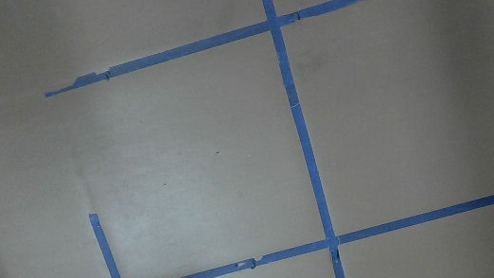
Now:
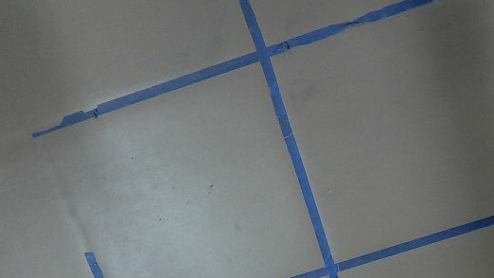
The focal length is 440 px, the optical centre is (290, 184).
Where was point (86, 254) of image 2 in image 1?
[90, 216]
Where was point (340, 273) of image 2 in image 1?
[340, 246]
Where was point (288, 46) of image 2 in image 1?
[298, 17]
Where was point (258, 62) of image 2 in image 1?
[269, 32]
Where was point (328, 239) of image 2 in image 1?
[330, 211]
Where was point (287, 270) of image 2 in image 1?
[287, 241]
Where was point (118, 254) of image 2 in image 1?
[122, 217]
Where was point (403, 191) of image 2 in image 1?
[406, 166]
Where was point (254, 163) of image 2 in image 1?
[260, 131]
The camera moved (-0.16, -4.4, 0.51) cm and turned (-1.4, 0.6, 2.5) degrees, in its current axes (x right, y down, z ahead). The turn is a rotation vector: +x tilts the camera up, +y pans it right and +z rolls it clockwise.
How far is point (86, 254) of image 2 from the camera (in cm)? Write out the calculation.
In image 1: (90, 216)
Lens distortion: small
Without the rotation = (90, 216) rotated by (1.4, -0.6, -2.5) degrees = (86, 214)
Parallax in y = 214 - 254 = -40 px
Pixels from centre = 214 - 184 = 30 px
Depth = (focal length × move down - pixels from centre × move ahead) / parallax = (440 × (-4.4) - 30 × 0.51) / (-40) = (-1936 - 15.3) / (-40) = -1951.3 / (-40) = 48.8 cm
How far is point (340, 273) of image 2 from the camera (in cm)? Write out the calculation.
In image 1: (340, 246)
Lens distortion: small
Without the rotation = (340, 246) rotated by (1.4, -0.6, -2.5) degrees = (338, 233)
Parallax in y = 233 - 273 = -40 px
Pixels from centre = 233 - 184 = 49 px
Depth = (focal length × move down - pixels from centre × move ahead) / parallax = (440 × (-4.4) - 49 × 0.51) / (-40) = (-1936 - 24.99) / (-40) = -1960.99 / (-40) = 49.0 cm
